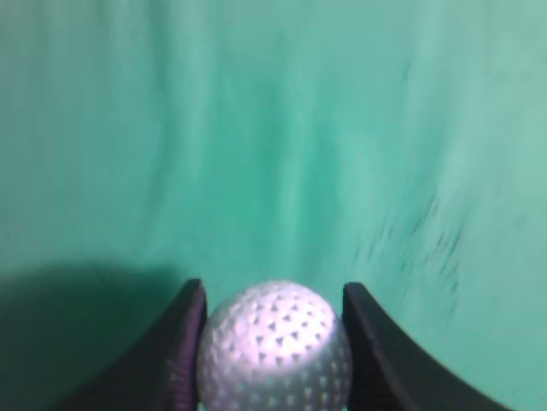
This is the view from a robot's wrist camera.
Between the surface at (x=494, y=321) and the surface at (x=385, y=342), the one that lies farther from the camera is the surface at (x=494, y=321).
From the viewpoint of this photo, the surface at (x=504, y=253) is 22.5 cm away.
The camera sees the surface at (x=498, y=56) at a depth of 21.1 cm.
The surface at (x=81, y=233) has a depth from the camera of 23.3 cm.
The picture puts the surface at (x=49, y=380) at a depth of 24.4 cm.
